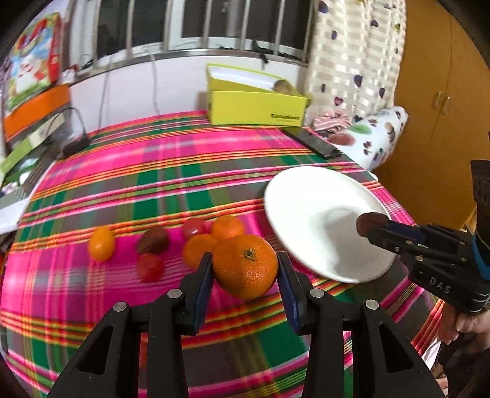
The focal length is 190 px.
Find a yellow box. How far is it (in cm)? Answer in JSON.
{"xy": [240, 94], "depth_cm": 40.9}
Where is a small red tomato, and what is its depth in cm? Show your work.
Pixel: (193, 227)
Endpoints: (182, 231), (204, 222)
Span in pixels = √((204 - 182)² + (231 - 222)²) = 24 px
Actual span ≈ 2.5 cm
Depth = focal length · actual span / span in pixels = 190 · 2.5 / 24 = 19.8 cm
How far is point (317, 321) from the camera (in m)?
0.062
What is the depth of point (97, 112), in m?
0.482
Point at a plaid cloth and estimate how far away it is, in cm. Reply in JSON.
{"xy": [164, 170], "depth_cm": 29.2}
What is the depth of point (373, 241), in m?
0.155
